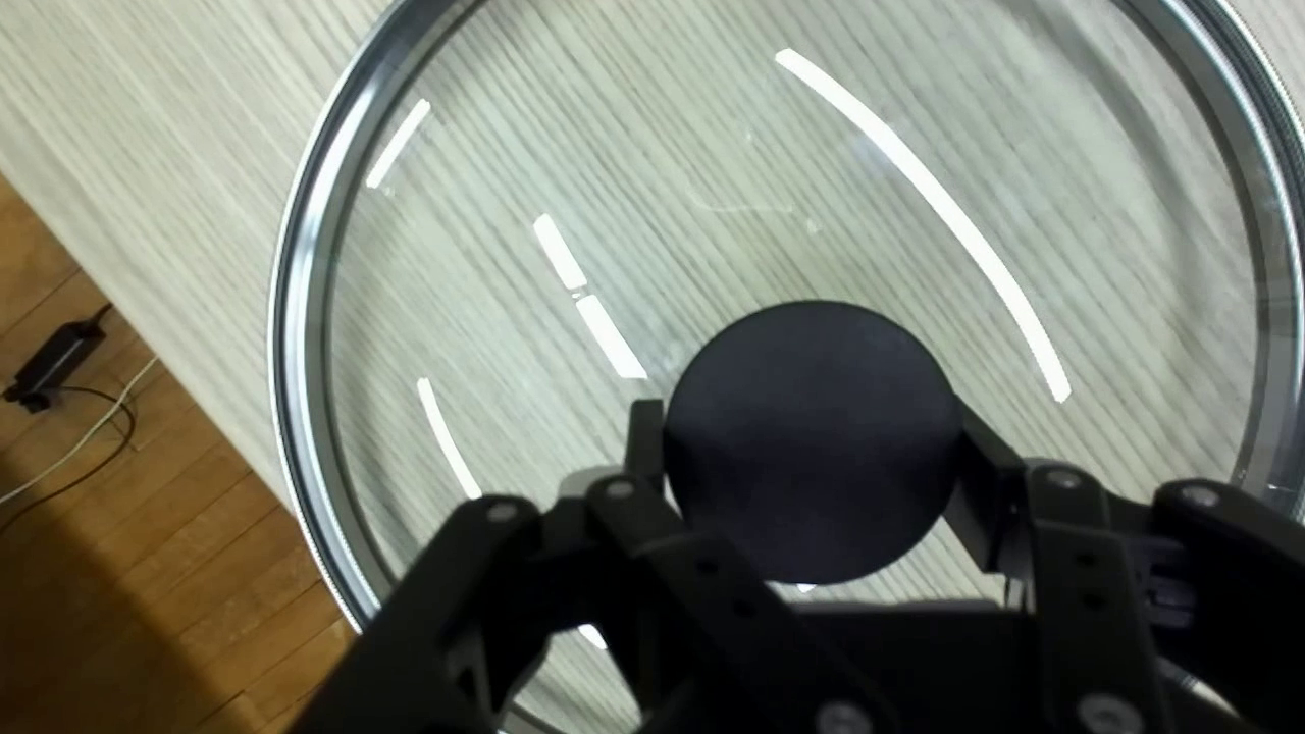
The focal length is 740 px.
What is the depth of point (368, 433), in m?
0.234
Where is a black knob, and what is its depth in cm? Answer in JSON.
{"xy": [805, 408], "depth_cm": 14.6}
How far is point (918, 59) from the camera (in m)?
0.208
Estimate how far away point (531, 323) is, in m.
0.226
